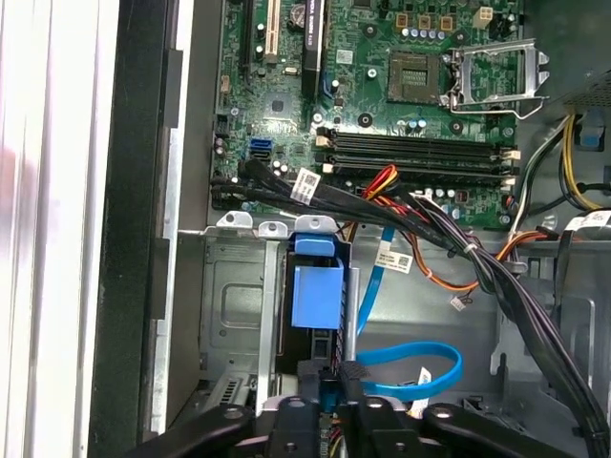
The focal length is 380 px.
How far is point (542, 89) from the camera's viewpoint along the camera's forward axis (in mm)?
286

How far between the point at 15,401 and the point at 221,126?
285 millimetres

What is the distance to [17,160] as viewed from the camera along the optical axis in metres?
0.317

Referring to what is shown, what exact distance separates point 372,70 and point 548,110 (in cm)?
14.0

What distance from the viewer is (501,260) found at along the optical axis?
287mm

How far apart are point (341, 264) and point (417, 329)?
185mm

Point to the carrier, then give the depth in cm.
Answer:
[315,291], 16.3 cm

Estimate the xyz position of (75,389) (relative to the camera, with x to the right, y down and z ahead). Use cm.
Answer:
(-19.1, 13.2, 31.5)

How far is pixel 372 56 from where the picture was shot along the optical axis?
309 millimetres

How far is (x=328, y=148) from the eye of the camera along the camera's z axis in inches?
11.58

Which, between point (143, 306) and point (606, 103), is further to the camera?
point (606, 103)

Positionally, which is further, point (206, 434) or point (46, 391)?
point (46, 391)

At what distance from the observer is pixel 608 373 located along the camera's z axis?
20.3cm

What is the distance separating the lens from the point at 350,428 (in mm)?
115

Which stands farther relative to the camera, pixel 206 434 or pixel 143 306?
pixel 143 306

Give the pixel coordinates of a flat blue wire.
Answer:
(410, 349)

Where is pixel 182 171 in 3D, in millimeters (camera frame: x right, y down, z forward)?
(-49, -25, 155)

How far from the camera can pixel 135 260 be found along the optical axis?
143mm

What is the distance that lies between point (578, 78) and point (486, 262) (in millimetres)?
142
